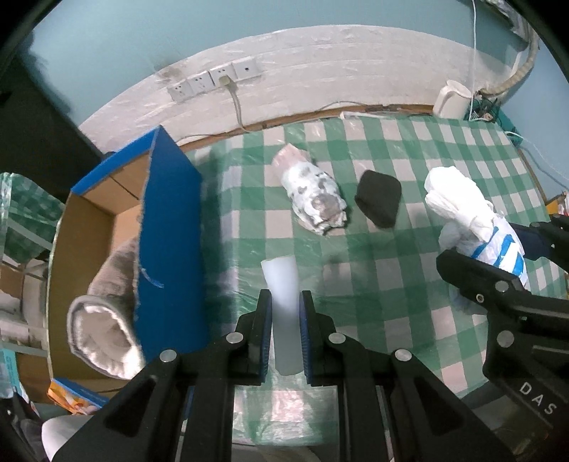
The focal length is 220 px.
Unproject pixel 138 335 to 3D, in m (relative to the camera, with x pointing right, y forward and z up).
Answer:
(-0.097, 0.113, -0.065)

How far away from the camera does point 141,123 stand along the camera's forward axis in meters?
0.679

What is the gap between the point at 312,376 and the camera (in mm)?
67

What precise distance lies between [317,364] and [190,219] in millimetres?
228

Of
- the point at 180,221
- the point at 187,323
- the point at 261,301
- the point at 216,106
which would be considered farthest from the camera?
the point at 216,106

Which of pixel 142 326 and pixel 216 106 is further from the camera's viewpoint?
pixel 216 106

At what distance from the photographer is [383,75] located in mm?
613

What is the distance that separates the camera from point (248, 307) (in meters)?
0.208

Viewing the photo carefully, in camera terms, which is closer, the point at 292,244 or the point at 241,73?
the point at 292,244

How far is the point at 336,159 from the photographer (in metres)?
0.276

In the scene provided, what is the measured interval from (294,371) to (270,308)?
0.046m

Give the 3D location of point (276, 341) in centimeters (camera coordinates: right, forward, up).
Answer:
(-0.4, 11.3, -5.7)

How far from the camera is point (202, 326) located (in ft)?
0.685

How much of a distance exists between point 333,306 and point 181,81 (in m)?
0.838

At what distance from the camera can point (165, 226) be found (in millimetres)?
186

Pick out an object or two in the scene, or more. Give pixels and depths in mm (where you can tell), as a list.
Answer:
- grey fleece roll [103,320]
- cardboard box [171,249]: 188 mm
- white foam roll [285,313]: 115 mm

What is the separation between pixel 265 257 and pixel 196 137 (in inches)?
33.17

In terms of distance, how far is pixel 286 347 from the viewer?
113 millimetres
